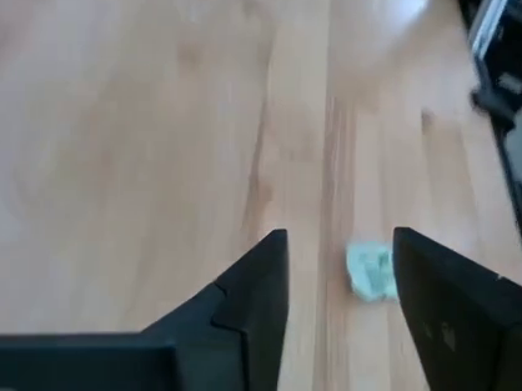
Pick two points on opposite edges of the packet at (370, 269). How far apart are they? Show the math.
Physical size ≈ 3.7 cm
Edge pixels: (367, 241), (374, 301)
Apparent size = √((374 − 367)² + (301 − 241)²) = 60 px
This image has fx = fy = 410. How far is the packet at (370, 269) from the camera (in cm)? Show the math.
Depth = focal length × physical size / apparent size = 410 × 3.7 / 60 = 25.3 cm
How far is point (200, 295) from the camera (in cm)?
7.0
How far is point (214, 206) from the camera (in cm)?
21.7
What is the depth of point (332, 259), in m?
0.23
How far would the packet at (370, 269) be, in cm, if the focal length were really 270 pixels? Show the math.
Depth = focal length × physical size / apparent size = 270 × 3.7 / 60 = 16.6 cm
